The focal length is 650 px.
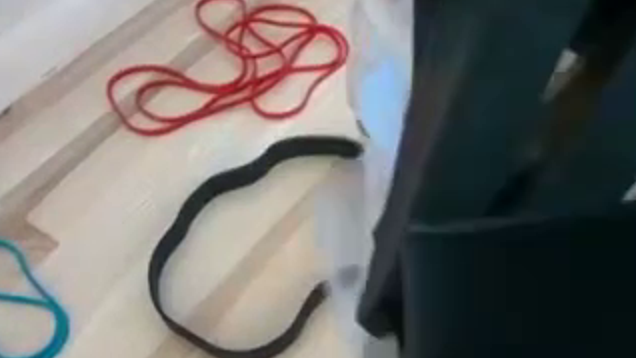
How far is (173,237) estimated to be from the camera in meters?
0.331

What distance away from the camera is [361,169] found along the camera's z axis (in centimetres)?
35.4

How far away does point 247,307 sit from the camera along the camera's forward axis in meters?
0.311

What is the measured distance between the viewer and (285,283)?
317mm

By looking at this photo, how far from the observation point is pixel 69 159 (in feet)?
1.204

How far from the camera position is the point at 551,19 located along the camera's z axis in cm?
7.2

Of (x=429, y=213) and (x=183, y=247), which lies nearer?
(x=429, y=213)

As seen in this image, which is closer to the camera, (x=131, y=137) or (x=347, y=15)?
(x=131, y=137)

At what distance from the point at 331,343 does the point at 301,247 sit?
0.053m

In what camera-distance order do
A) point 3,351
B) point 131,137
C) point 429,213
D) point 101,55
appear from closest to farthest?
point 429,213
point 3,351
point 131,137
point 101,55

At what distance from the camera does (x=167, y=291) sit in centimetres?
31.8

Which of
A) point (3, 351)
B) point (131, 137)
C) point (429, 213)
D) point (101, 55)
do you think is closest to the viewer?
point (429, 213)

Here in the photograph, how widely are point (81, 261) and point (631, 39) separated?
30.0 centimetres

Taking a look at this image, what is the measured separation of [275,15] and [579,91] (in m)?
0.371

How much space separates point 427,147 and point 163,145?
1.027ft

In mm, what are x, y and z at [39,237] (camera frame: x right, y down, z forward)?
(-130, 28, 339)

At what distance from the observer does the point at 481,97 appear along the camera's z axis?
2.73 inches

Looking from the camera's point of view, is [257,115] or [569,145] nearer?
[569,145]

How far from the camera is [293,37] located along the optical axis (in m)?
0.415

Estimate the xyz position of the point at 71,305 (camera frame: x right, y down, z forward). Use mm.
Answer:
(-108, 57, 316)

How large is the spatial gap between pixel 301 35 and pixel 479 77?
0.357 m

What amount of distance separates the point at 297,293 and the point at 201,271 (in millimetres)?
47

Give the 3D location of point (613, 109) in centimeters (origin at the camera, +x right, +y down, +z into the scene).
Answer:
(3.4, -0.8, 7.0)
